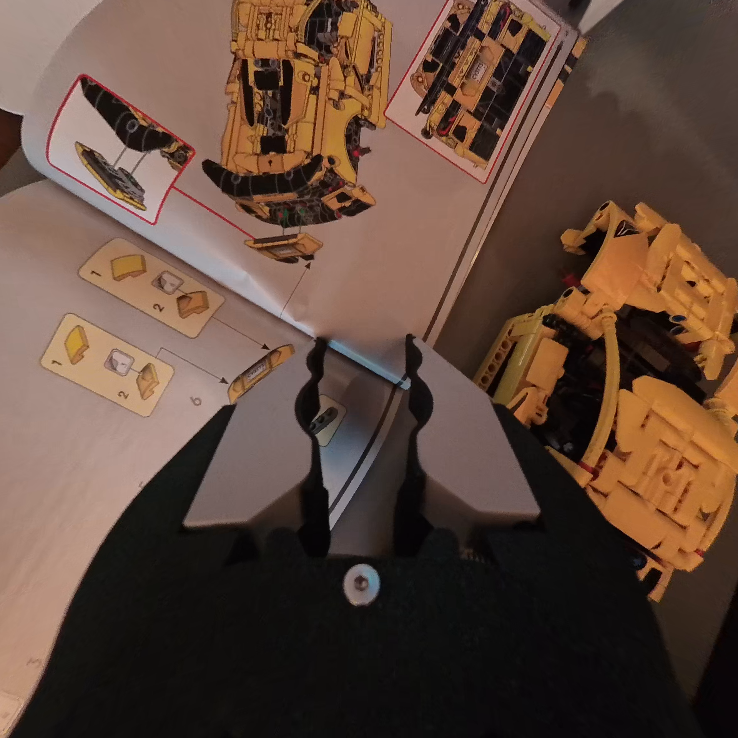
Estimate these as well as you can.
Which is the more distant of pixel (598, 161) and pixel (250, 567)?
[A] pixel (598, 161)
[B] pixel (250, 567)
Answer: A
How far into the scene is pixel (320, 141), counting from the camera?
[A] 2.9 in
[B] 6.2 in
[C] 13.6 in
Answer: B
Please identify which of pixel (721, 547) and pixel (256, 525) is nearest the camera.
[A] pixel (256, 525)
[B] pixel (721, 547)
Answer: A
